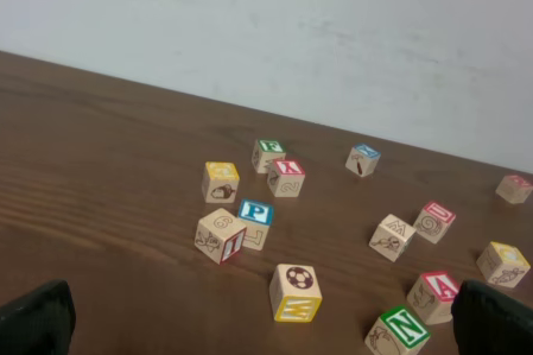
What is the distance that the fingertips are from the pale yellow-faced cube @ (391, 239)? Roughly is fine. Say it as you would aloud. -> thirty centimetres
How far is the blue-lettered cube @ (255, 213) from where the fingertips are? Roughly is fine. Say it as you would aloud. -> twenty-five centimetres
